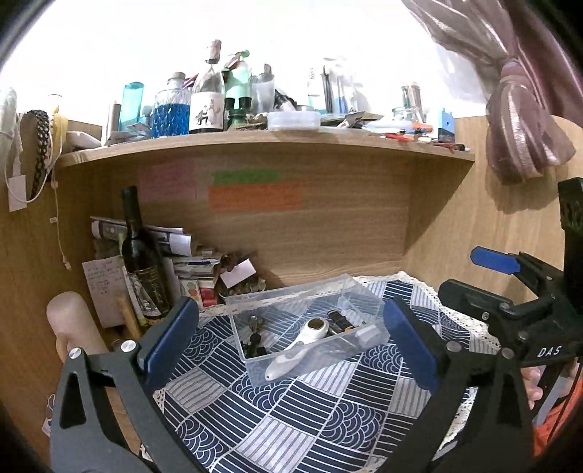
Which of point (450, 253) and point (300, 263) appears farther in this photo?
point (300, 263)

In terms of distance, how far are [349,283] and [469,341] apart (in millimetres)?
294

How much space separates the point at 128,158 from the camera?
281 mm

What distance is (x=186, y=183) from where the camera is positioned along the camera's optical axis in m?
0.445

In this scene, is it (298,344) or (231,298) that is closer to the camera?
(298,344)

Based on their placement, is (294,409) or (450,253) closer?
(294,409)

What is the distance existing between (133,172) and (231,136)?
333mm

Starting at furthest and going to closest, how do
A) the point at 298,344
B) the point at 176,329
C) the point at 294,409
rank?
the point at 298,344, the point at 294,409, the point at 176,329

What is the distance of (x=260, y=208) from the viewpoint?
49.6cm

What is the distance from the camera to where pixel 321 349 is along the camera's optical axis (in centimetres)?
28.8

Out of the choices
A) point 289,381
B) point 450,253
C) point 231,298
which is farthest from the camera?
point 450,253

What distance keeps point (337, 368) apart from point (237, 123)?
1.286 ft

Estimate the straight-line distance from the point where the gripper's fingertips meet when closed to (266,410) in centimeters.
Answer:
22.8

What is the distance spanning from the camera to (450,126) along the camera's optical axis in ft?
1.145

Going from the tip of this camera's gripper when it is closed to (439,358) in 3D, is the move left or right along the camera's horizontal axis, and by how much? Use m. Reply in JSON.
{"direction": "right", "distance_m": 0.054}

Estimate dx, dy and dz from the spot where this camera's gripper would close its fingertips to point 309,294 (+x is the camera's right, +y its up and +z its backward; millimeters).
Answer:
(40, -92, -337)

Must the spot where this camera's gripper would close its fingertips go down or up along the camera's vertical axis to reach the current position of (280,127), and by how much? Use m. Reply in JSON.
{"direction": "up", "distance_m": 0.162}

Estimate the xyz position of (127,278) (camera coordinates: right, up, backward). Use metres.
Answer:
(-0.297, -0.079, -0.323)

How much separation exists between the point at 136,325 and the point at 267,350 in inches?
10.36

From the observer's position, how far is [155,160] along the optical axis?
1.333 ft

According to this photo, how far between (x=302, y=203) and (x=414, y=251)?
0.338m

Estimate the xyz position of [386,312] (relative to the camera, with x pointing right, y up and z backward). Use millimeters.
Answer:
(50, -40, -104)

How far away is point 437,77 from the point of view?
38.4 cm

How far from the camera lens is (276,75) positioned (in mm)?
408

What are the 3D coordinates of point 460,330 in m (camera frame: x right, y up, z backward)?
(0.348, -0.196, -0.333)

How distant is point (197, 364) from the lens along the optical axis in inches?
11.94

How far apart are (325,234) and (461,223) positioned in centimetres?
32.8
